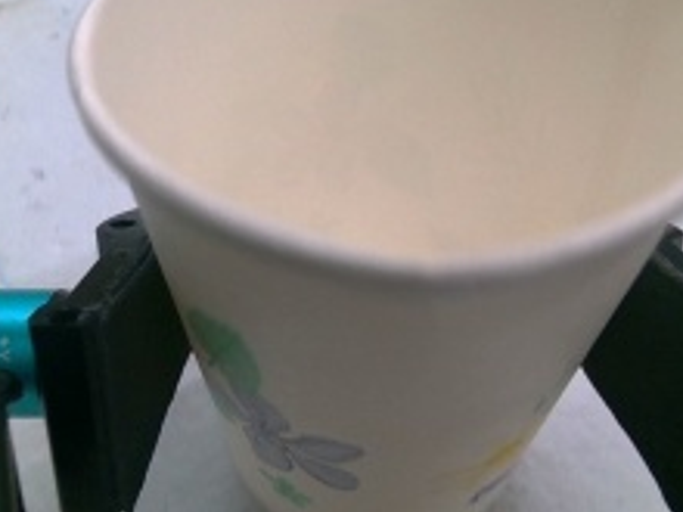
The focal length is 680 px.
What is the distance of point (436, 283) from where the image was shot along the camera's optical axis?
0.048m

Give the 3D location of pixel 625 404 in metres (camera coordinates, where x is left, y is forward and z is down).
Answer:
(-0.037, 0.089, 0.019)

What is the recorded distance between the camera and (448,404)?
6.3cm

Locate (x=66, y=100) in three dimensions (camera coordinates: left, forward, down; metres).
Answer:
(0.079, 0.190, -0.045)

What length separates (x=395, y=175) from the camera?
0.103 m

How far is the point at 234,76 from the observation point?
0.085 m

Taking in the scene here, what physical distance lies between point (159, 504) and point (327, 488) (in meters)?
0.048

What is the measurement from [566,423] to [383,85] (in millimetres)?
76

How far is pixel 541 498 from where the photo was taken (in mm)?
121

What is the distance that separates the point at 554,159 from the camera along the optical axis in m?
0.088

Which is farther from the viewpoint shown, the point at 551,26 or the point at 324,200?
the point at 324,200

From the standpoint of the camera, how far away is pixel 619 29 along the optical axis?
0.243 feet

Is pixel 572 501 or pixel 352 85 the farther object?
pixel 572 501

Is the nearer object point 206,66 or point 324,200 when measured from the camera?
point 206,66

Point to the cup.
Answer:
(408, 231)

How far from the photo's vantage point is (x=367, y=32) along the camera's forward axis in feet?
0.298

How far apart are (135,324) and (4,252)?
0.302ft

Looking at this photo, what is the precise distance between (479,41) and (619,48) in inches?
0.76
